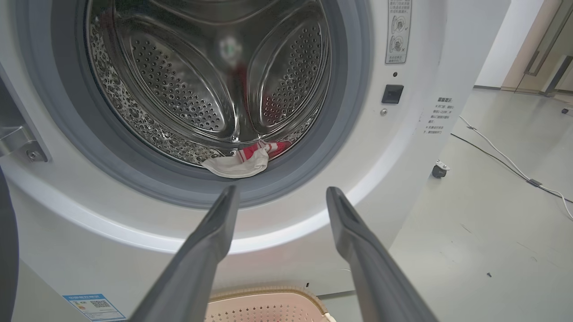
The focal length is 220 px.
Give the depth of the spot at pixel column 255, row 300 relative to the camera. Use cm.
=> 39.7 centimeters
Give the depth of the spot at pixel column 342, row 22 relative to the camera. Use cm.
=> 21.7 centimeters
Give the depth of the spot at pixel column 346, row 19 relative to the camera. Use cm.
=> 21.4 centimeters
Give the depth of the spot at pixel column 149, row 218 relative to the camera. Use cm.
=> 32.0 centimeters
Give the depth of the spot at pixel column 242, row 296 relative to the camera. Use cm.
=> 39.9 centimeters
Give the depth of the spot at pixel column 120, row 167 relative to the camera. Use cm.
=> 27.6 centimeters
